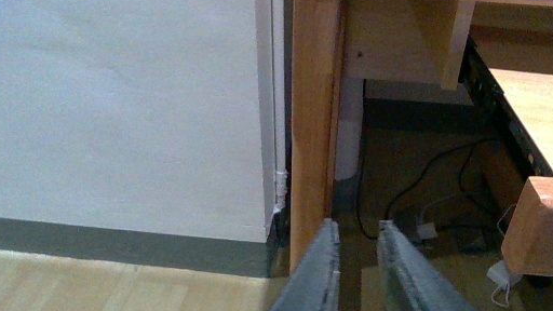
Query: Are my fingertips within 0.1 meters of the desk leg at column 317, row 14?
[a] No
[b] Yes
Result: [a]
